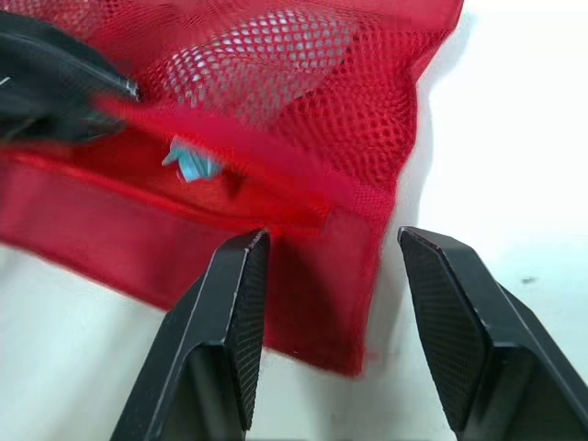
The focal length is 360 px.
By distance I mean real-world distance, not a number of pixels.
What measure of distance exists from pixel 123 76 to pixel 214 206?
0.053m

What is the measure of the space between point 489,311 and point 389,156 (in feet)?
0.232

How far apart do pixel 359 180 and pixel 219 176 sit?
0.048m

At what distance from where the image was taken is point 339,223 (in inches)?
4.24

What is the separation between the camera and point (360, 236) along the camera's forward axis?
0.107m

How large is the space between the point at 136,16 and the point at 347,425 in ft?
0.595

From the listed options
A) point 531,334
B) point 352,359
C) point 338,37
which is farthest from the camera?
point 338,37

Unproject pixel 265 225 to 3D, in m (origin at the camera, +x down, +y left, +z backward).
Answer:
(0.002, 0.010, -0.111)

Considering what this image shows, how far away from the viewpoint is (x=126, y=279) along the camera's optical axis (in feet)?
0.393

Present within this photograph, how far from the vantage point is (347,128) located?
0.399ft

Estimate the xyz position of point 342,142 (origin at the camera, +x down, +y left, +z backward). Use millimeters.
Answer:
(-26, -15, -119)

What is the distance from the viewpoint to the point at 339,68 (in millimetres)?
133

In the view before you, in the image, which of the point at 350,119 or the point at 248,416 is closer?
the point at 248,416

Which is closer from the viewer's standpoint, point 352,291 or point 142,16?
point 352,291

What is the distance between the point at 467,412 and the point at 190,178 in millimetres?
103

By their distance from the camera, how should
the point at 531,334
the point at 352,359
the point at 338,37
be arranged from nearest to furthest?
1. the point at 531,334
2. the point at 352,359
3. the point at 338,37

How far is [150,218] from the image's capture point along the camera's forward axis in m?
0.122

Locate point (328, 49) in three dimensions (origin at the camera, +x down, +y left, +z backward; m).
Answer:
(-0.065, -0.012, -0.135)

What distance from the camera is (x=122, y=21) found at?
0.157 m

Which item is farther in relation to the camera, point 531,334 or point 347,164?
point 347,164

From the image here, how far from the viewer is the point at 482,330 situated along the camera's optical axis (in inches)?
2.38

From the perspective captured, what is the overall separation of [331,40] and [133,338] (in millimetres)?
129

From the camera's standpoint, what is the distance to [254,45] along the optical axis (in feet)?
0.424
